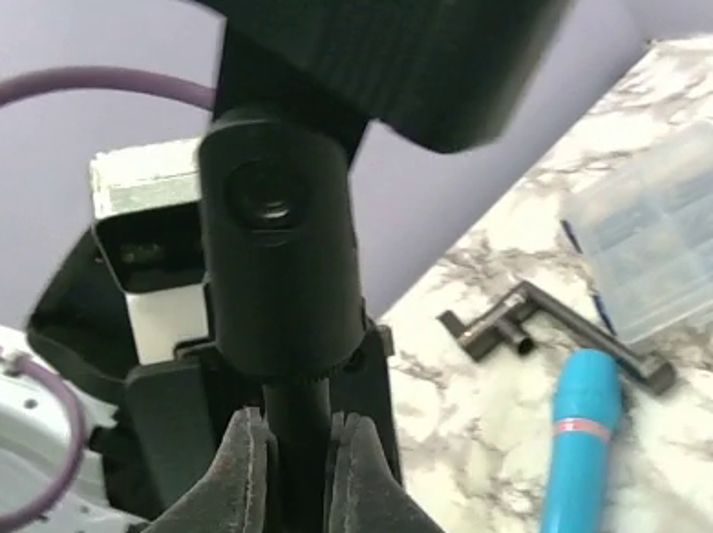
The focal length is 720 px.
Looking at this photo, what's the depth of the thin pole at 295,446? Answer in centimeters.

The camera is 11.6 cm from the thin pole at 295,446.

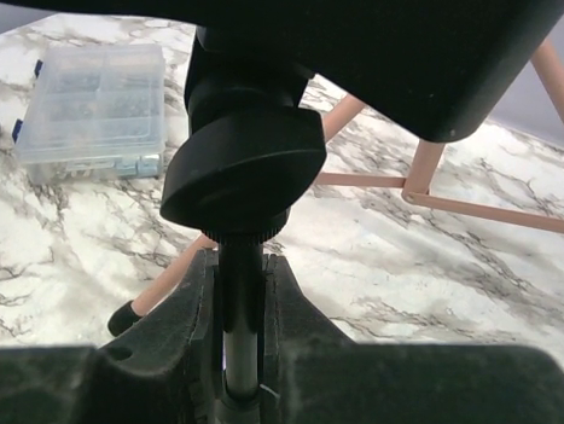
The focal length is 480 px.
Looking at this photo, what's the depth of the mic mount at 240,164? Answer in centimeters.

The camera is 9.2 cm from the mic mount at 240,164.

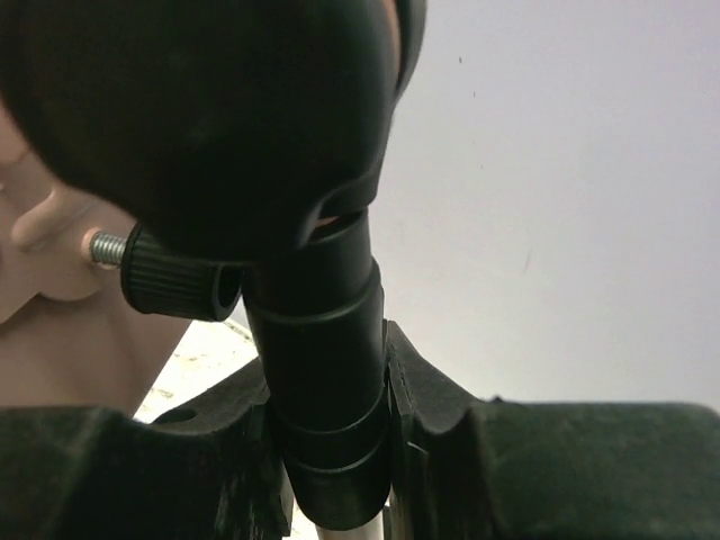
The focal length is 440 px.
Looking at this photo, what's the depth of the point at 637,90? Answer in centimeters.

The camera is 30.5 cm from the point at 637,90.

